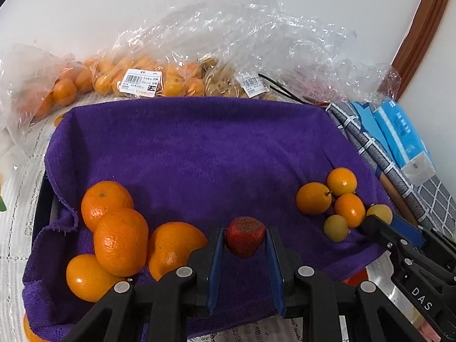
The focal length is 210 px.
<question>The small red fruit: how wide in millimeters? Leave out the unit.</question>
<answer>21</answer>
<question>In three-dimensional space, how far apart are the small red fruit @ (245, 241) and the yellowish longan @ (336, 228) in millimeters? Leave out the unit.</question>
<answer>105</answer>
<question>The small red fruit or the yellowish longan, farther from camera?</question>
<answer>yellowish longan</answer>
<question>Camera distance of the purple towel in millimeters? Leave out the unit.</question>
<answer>204</answer>
